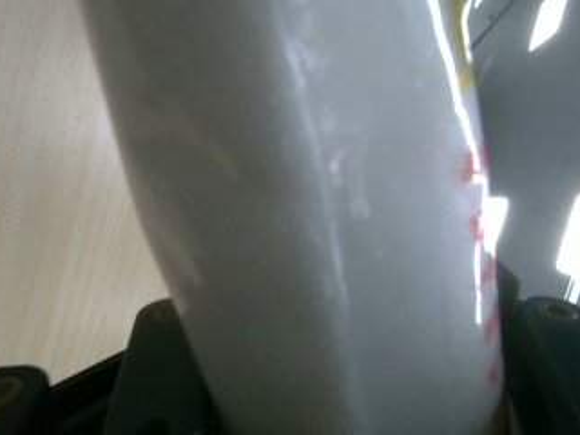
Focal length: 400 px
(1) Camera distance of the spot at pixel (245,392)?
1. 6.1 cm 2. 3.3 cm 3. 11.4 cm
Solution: 1. 6.1 cm
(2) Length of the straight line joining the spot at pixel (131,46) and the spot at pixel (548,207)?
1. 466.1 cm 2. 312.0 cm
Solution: 2. 312.0 cm
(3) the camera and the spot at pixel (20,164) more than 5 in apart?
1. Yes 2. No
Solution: 1. Yes
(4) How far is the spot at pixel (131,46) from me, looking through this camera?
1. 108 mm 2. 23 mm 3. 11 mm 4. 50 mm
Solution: 4. 50 mm
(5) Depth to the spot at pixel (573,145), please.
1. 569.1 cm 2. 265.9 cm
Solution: 2. 265.9 cm
